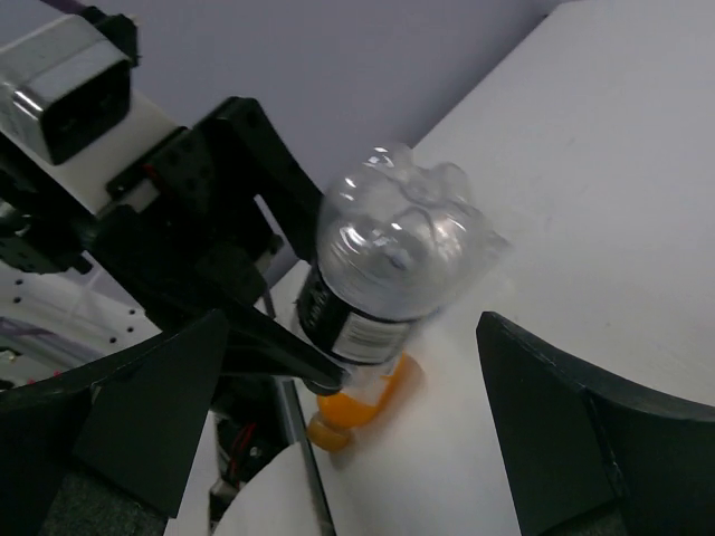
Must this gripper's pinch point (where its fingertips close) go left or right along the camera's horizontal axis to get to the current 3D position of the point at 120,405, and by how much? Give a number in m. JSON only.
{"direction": "left", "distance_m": 0.044}

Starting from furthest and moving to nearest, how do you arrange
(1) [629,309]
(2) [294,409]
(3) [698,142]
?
1. (2) [294,409]
2. (3) [698,142]
3. (1) [629,309]

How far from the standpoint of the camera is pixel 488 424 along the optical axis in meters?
0.341

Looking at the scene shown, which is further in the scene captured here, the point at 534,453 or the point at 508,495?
the point at 508,495

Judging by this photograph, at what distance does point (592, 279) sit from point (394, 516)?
0.820 feet

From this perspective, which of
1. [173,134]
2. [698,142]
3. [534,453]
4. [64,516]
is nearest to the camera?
[64,516]

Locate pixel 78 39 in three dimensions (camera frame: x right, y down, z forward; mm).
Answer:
(-105, -82, 157)

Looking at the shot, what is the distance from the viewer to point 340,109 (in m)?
0.745

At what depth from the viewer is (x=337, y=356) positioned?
0.662ft

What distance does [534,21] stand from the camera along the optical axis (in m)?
0.791

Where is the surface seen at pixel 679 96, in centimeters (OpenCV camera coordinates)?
(30.5, -16.4, 42.3)

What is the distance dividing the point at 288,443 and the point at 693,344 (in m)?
0.387

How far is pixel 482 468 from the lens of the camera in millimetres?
323

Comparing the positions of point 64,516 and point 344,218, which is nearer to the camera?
point 64,516

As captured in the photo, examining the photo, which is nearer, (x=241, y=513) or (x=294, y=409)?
(x=241, y=513)

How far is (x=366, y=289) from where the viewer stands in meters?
0.172

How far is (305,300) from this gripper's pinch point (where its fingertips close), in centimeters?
5.6

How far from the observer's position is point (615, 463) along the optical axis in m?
0.066

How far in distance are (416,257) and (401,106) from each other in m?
0.676

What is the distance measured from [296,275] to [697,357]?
0.579m

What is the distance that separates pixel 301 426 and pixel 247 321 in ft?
1.094

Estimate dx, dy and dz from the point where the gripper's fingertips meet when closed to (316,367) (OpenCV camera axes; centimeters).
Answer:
(-1.7, 2.8, 5.2)

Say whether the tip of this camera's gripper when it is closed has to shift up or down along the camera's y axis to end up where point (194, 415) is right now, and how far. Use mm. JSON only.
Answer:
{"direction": "down", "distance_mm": 24}

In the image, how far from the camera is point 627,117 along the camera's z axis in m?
0.453

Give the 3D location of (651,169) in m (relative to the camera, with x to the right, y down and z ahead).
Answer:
(0.256, -0.086, 0.391)

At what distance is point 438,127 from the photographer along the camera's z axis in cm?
74.5

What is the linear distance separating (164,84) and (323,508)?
613 millimetres
